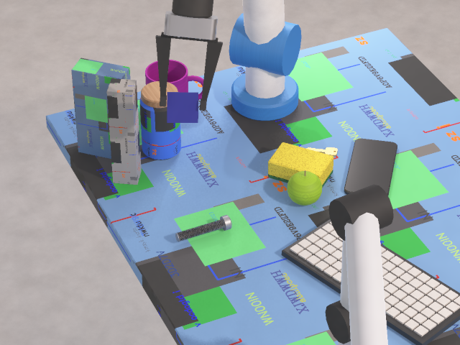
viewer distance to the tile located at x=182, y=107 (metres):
2.37
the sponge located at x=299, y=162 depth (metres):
2.56
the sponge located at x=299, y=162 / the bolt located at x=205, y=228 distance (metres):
0.23
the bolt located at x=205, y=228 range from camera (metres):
2.45
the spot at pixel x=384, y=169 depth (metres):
2.59
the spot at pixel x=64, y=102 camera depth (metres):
4.23
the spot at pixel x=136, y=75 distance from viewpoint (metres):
4.33
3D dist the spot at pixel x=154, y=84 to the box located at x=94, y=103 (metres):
0.11
